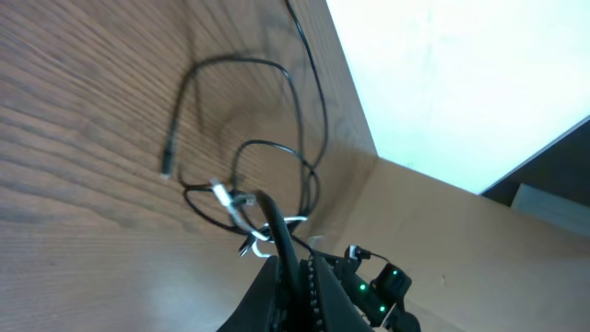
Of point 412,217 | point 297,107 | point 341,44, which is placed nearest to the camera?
point 297,107

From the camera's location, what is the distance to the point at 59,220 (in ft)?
0.722

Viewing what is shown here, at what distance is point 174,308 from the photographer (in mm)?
390

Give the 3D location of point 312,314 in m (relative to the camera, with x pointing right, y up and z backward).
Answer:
(0.004, -0.035, -0.071)

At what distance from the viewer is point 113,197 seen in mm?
251

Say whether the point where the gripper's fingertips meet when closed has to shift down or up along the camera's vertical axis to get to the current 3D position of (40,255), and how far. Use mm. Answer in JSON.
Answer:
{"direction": "down", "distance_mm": 32}

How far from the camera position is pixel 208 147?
326 millimetres

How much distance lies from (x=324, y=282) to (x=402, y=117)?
692mm

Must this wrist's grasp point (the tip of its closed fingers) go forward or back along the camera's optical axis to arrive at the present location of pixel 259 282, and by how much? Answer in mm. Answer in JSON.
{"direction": "back", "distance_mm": 22}

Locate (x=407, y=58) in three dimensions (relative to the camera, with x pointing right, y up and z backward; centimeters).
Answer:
(17.9, 17.4, -48.2)

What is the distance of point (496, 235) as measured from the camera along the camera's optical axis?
93.2 centimetres

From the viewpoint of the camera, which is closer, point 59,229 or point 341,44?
point 59,229

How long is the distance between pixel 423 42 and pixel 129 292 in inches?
19.39

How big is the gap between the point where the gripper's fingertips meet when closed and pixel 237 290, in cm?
48.8

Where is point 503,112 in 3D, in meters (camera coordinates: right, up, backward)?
(0.362, 0.095, -0.519)

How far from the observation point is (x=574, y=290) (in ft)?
2.733

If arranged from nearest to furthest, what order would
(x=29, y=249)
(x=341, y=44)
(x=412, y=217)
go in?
1. (x=29, y=249)
2. (x=341, y=44)
3. (x=412, y=217)

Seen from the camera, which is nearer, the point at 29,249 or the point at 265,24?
the point at 29,249

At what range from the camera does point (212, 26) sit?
0.268 metres

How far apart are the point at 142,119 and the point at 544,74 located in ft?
1.644

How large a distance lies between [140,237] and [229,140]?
13.7cm

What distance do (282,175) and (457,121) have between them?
385 millimetres

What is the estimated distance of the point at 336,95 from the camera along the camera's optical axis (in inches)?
22.58

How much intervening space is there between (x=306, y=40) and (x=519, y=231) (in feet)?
3.012

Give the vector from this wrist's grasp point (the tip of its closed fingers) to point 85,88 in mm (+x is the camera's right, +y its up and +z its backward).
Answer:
(-142, 86, -104)

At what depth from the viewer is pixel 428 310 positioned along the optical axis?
37.71 inches

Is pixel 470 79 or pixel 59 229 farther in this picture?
pixel 470 79
